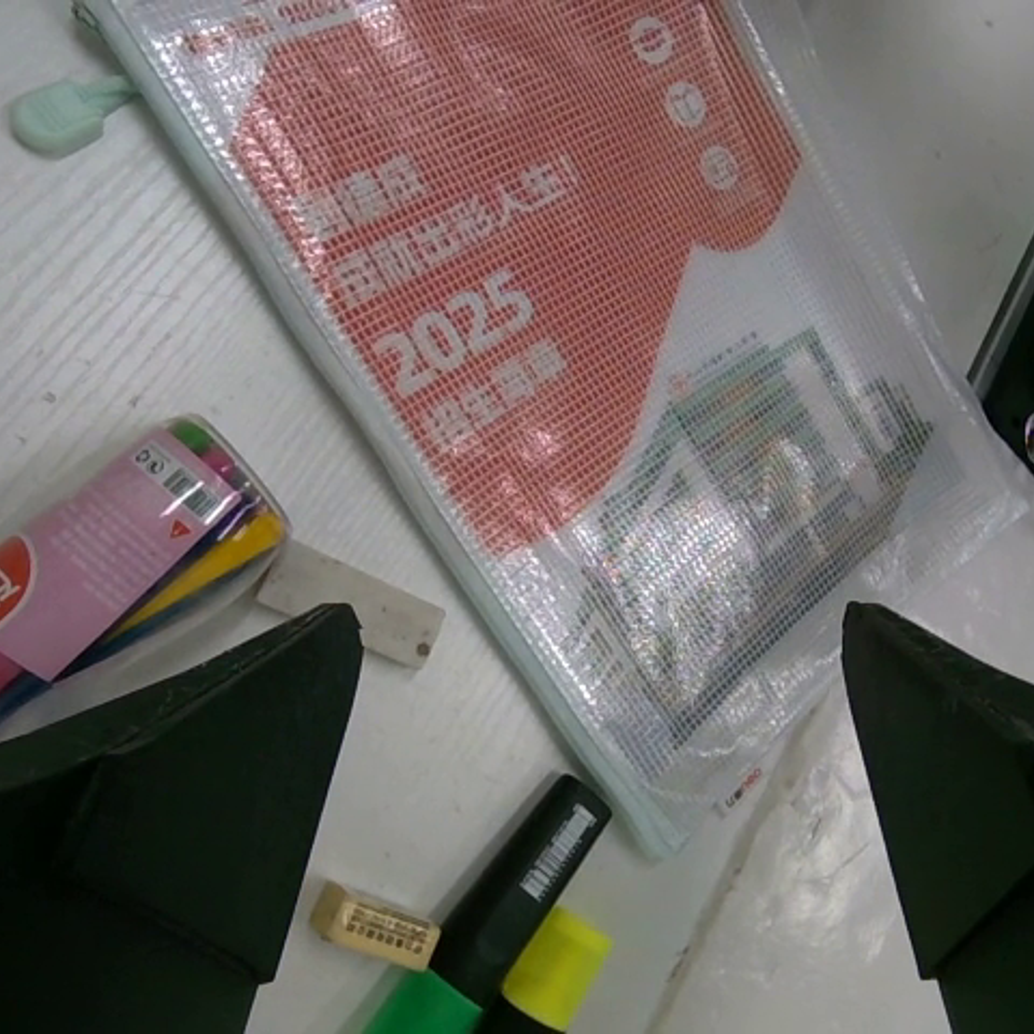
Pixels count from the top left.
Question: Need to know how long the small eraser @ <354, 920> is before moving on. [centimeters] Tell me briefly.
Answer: The longest measurement of the small eraser @ <354, 920> is around 3.7cm.

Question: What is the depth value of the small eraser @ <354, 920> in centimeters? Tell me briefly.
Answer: The z-distance from the camera to the small eraser @ <354, 920> is 23.8cm.

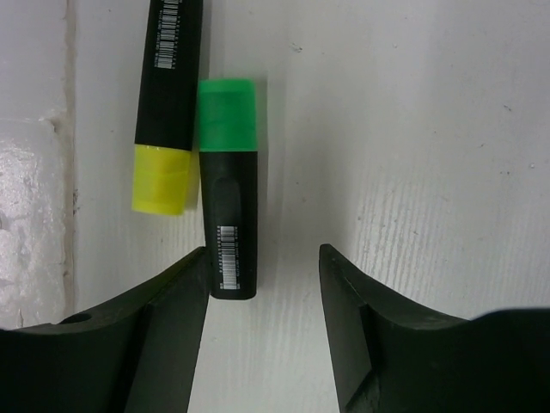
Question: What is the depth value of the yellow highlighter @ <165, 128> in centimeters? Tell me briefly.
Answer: The z-distance from the camera to the yellow highlighter @ <165, 128> is 15.5cm.

